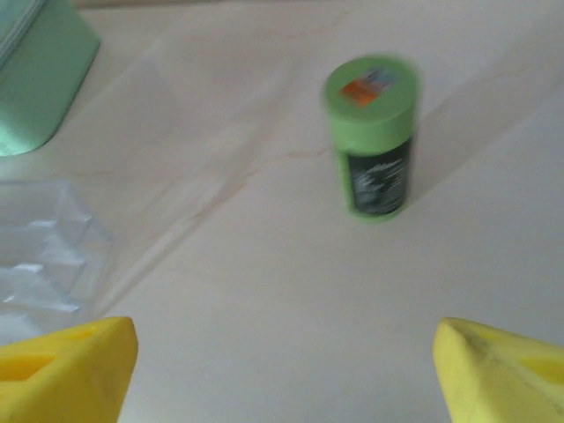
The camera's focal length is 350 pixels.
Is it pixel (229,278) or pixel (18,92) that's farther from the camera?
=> pixel (18,92)
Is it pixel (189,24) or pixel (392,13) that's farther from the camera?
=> pixel (189,24)
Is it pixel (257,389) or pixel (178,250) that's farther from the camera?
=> pixel (178,250)
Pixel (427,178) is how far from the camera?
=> about 26.1 centimeters
